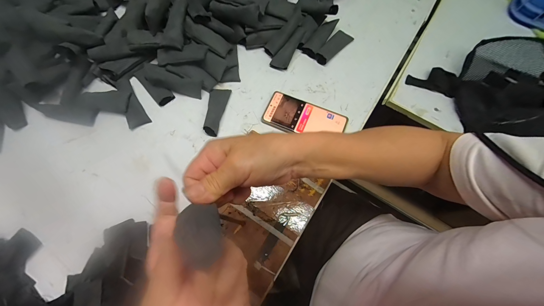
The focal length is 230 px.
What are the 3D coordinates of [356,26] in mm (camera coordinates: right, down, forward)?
(201, -299, 546)

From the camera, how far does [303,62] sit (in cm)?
51.7

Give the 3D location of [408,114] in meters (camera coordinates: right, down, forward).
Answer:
(0.285, -0.080, 0.481)

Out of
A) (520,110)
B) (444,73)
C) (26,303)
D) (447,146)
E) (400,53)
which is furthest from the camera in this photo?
(400,53)

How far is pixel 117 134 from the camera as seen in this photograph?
1.491 ft

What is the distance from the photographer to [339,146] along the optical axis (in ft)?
0.755

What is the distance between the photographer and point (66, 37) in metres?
0.434

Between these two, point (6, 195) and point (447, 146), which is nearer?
point (447, 146)

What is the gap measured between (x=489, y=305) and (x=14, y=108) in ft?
2.444

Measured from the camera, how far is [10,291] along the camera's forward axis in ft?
1.130

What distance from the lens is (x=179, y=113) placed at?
0.473 metres

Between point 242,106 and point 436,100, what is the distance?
0.402m

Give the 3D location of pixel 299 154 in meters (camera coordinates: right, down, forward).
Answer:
(0.025, 0.001, 0.210)

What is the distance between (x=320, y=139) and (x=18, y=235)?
1.716 ft

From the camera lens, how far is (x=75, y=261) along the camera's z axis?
0.381 m

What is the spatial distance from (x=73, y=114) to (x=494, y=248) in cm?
66.6

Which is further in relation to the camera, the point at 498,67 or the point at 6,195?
the point at 498,67

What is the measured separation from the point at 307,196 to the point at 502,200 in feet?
0.824

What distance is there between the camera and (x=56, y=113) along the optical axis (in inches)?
18.33

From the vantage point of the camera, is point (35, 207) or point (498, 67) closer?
point (35, 207)

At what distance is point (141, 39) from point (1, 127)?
0.318 m

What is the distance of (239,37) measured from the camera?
0.505m

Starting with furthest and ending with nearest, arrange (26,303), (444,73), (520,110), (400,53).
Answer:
(400,53)
(444,73)
(520,110)
(26,303)
